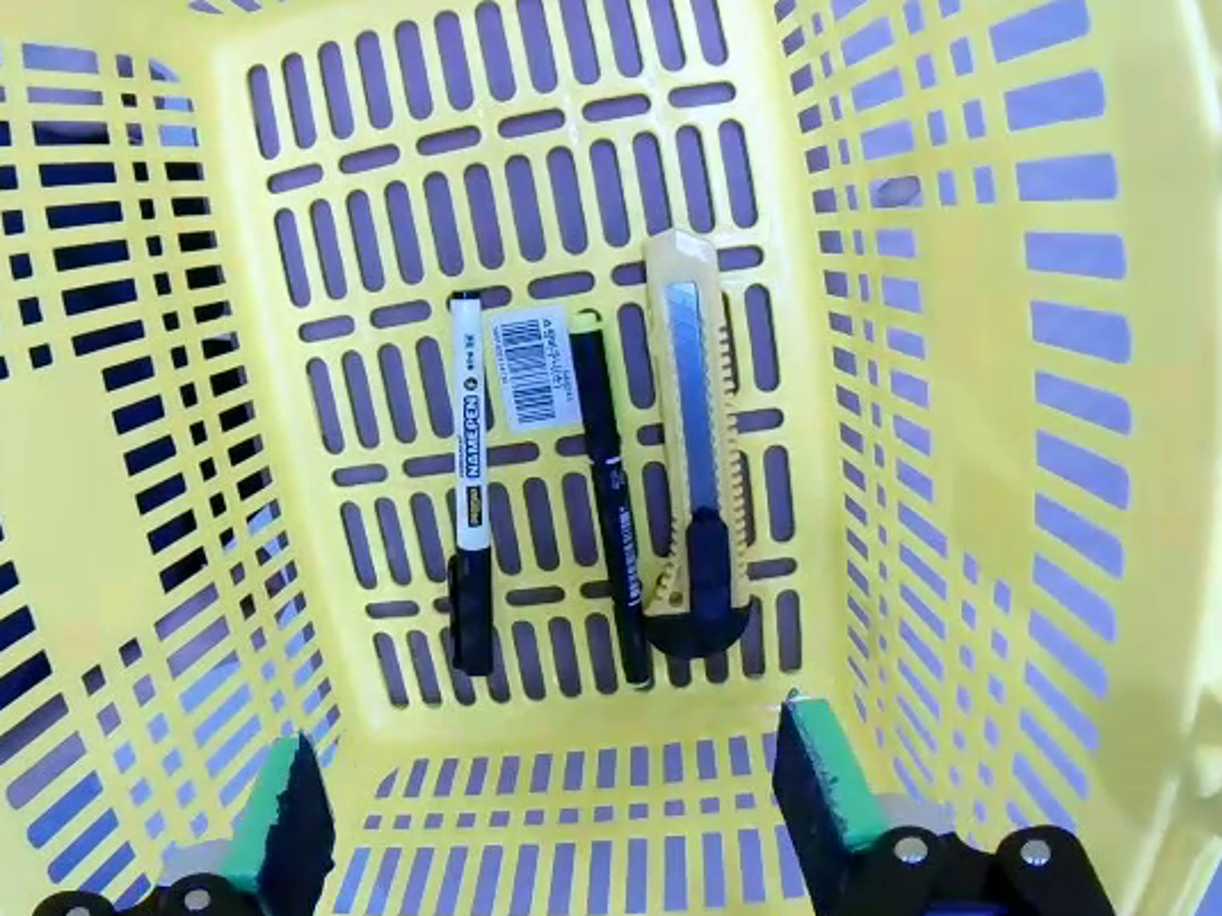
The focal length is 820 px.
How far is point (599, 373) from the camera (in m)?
0.27
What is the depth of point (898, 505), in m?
0.22
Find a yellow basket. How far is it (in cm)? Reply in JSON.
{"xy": [138, 202], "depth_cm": 23.2}
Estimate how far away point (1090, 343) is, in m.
0.11
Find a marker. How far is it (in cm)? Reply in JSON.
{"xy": [471, 613], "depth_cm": 29.7}
